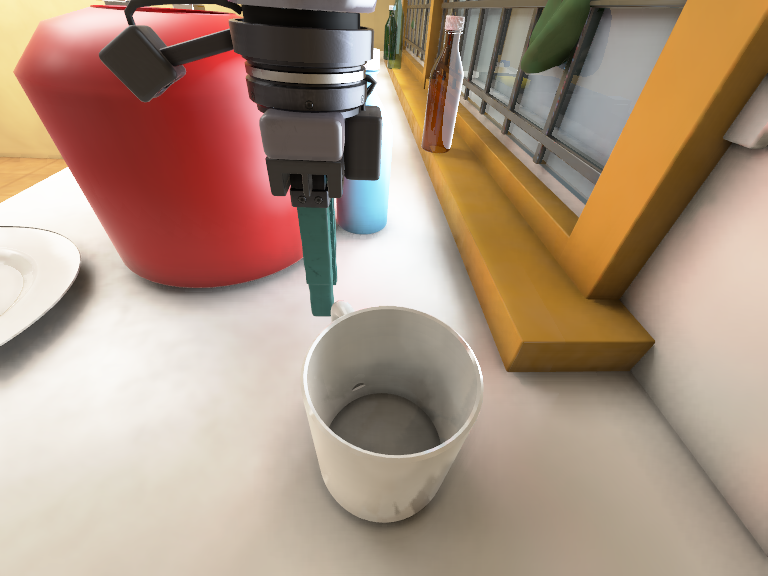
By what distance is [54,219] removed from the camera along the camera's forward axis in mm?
422

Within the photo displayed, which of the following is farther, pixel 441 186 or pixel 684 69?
pixel 441 186

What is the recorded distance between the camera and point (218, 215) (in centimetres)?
28.7

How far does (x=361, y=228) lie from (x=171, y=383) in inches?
10.52

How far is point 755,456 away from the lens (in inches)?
7.67

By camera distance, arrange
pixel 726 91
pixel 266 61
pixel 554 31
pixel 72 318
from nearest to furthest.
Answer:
pixel 266 61
pixel 726 91
pixel 72 318
pixel 554 31

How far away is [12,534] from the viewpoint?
17.9cm

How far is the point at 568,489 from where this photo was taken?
0.21 metres

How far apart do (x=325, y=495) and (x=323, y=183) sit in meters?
0.19

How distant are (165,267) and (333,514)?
267 millimetres

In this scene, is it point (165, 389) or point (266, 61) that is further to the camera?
point (165, 389)

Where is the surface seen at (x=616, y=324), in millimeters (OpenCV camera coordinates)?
(197, 31, 274)

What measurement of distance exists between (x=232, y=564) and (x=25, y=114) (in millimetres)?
4045

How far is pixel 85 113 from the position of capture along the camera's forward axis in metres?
0.23

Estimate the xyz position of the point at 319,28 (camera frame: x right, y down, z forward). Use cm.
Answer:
(-2.7, -11.0, 13.7)

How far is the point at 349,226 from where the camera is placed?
426mm

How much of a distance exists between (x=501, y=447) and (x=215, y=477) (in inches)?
7.56

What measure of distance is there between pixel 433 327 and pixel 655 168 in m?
0.20

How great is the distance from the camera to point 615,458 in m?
0.23

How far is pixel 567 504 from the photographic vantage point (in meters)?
0.20

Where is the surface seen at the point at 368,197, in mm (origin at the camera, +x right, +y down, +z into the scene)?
(-19, -111, 397)

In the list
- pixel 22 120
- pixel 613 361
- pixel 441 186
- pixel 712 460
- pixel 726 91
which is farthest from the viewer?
pixel 22 120

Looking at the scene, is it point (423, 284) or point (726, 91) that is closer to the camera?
point (726, 91)
